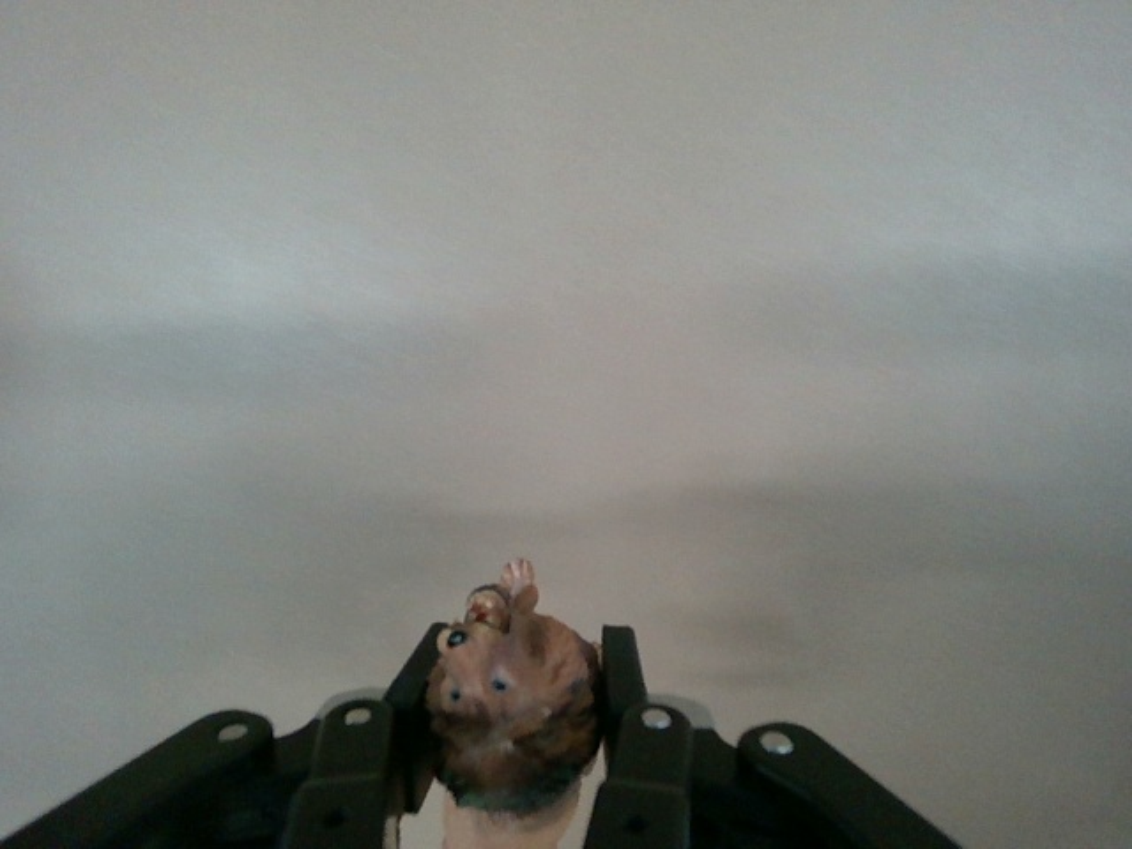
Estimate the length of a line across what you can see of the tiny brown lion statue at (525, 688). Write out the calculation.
True size ≈ 3.0 cm
Opposite edges: (429, 686), (595, 690)
Size in the image = √((595 − 429)² + (690 − 686)²) = 166 px
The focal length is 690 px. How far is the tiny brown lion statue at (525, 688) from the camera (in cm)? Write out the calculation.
Distance from the camera = focal length × true size ÷ size in the image = 690 × 3.0 ÷ 166 = 12.5 cm
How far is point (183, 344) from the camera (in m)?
0.284
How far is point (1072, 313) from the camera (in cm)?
24.5
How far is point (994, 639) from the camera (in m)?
0.273
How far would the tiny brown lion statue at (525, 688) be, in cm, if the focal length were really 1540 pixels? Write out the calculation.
Distance from the camera = focal length × true size ÷ size in the image = 1540 × 3.0 ÷ 166 = 27.8 cm
